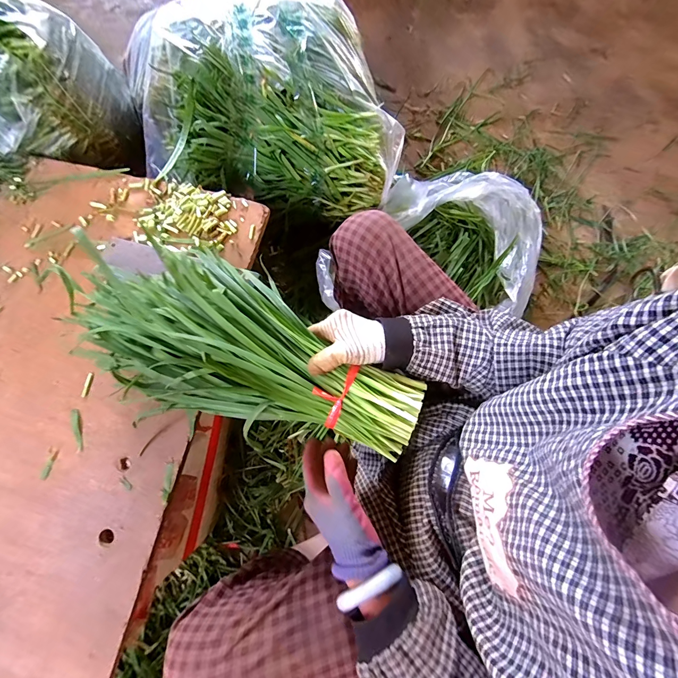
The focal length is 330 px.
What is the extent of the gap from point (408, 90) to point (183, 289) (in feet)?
3.669

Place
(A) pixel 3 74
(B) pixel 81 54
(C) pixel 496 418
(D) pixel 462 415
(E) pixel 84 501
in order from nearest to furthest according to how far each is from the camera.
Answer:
(C) pixel 496 418 < (D) pixel 462 415 < (E) pixel 84 501 < (A) pixel 3 74 < (B) pixel 81 54

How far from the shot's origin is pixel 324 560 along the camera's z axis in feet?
1.305

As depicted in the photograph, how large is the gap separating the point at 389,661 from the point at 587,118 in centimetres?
140.3

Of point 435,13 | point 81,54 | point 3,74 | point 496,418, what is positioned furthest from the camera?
point 435,13

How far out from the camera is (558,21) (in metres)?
1.125

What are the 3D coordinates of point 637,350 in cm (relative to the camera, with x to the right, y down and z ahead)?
(19.4, 0.7, 21.1)

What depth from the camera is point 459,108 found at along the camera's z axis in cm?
102.5

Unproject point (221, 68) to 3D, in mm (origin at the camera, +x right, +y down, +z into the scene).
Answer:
(-239, -553, 664)

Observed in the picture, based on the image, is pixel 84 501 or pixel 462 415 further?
pixel 84 501

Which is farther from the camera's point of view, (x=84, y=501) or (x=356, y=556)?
(x=84, y=501)

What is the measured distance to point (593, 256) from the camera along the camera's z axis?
0.895 meters

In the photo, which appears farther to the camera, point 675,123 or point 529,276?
point 675,123

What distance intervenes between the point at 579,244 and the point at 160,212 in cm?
103.5

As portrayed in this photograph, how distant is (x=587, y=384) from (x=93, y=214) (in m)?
0.734

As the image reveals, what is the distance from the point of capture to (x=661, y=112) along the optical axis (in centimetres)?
99.9

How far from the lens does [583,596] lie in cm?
18.5

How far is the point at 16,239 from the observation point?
1.858ft

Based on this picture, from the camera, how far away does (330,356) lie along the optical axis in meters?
0.359

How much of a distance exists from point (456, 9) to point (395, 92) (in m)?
0.416

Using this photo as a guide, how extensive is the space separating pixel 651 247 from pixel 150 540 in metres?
1.285

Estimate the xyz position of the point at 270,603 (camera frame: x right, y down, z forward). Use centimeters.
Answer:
(-7.5, 29.0, 35.6)

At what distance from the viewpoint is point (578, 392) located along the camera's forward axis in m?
0.251
